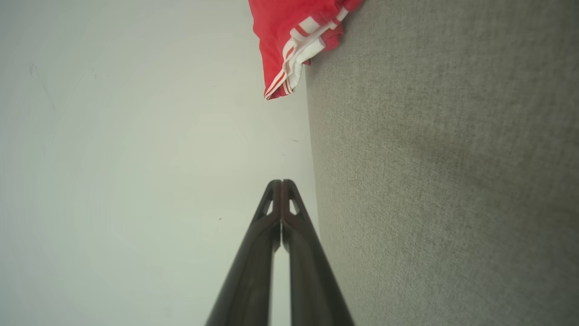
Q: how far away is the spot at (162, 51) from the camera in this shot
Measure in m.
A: 0.366 meters.
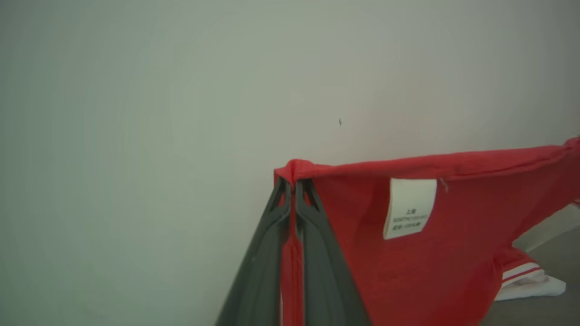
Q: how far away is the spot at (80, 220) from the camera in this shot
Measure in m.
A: 0.233 meters.
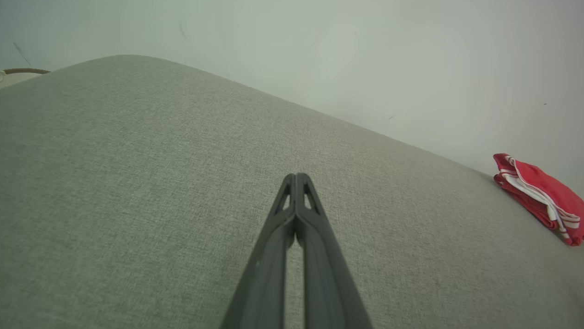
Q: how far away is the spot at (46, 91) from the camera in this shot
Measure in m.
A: 0.230 meters.
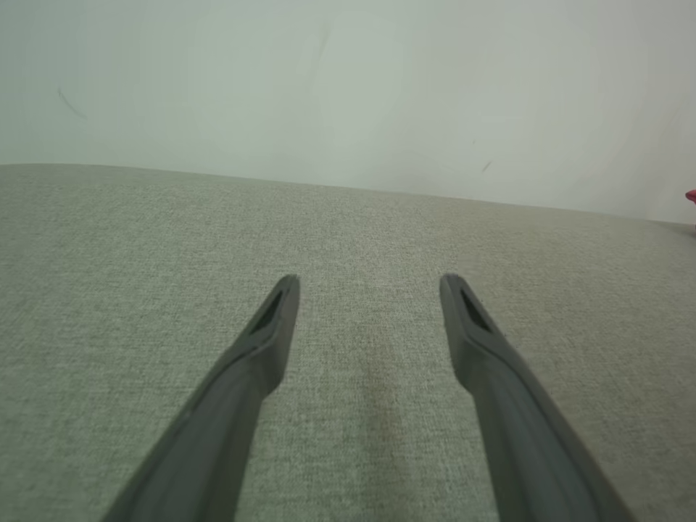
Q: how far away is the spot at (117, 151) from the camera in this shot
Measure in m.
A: 0.456 meters.
